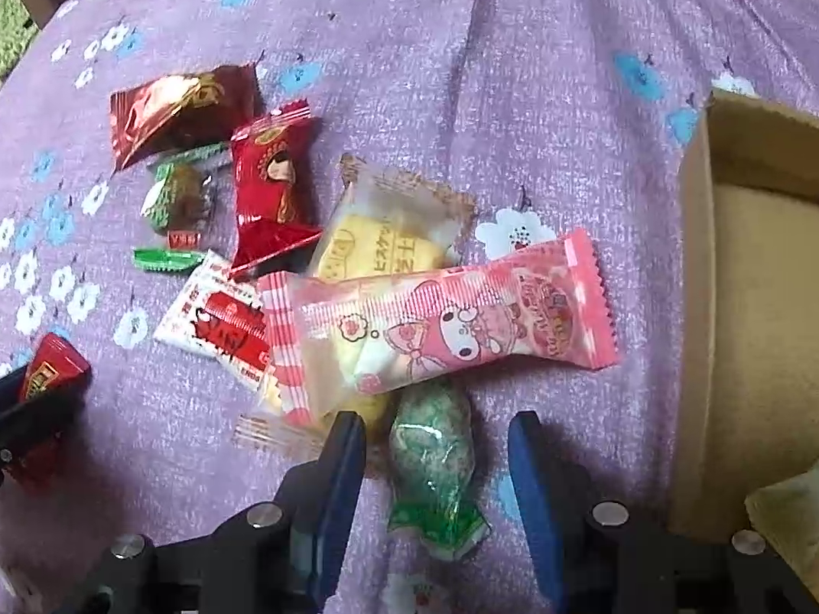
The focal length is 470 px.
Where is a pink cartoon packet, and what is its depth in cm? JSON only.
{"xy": [441, 323], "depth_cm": 11.7}
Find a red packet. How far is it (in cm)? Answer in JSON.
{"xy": [273, 186], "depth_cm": 14.9}
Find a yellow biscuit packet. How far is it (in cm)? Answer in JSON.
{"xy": [380, 247], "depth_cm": 13.9}
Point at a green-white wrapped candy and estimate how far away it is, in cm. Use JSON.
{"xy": [433, 461], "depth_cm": 11.7}
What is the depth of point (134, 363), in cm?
15.4
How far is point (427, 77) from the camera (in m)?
0.17
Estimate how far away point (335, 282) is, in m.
0.13
